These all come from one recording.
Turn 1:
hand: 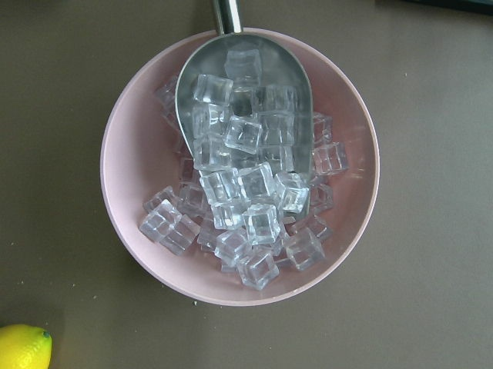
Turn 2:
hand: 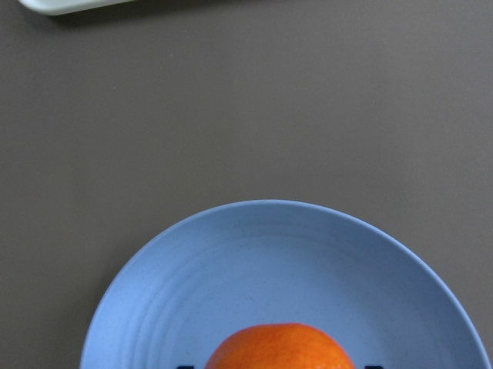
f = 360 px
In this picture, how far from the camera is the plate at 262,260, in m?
0.220m
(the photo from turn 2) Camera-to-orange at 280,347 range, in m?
0.158m
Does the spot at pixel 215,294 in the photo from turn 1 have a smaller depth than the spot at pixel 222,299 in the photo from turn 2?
nope
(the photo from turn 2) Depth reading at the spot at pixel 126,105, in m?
0.245m
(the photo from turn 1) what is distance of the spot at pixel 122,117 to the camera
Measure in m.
0.266m
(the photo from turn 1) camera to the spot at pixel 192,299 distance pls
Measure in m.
0.349m
